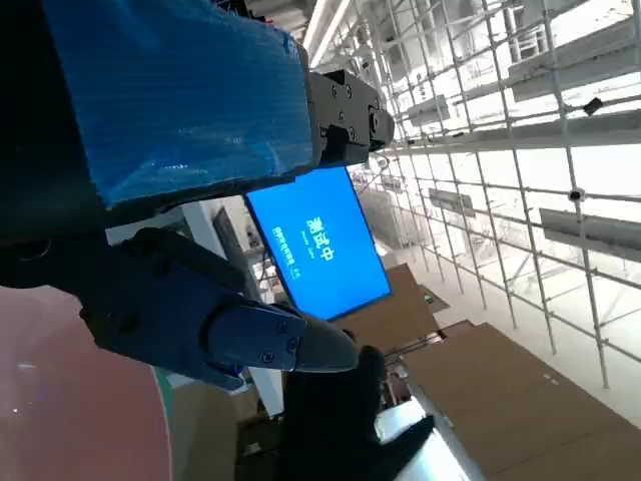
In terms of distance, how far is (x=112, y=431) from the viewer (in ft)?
0.967

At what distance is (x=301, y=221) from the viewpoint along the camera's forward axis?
1234 mm

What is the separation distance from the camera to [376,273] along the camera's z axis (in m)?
1.309

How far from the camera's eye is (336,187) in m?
1.239

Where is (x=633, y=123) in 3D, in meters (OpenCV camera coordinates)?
(1.775, -0.674, 2.197)

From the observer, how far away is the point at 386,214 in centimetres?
550.2

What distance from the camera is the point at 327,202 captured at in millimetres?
1241

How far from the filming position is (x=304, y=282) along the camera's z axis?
1265 mm

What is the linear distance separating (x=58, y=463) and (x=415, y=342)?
3271 mm

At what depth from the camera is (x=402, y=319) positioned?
341.7 cm

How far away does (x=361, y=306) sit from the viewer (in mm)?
1320

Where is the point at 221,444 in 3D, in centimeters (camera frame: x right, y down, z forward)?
(-58.1, 120.2, 233.0)

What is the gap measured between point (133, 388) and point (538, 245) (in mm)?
3659

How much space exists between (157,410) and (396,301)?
3.309 metres

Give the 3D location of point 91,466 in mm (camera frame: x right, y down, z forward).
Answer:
(-163, 160, 278)

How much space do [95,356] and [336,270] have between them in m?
1.013

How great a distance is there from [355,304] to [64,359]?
3.540 feet
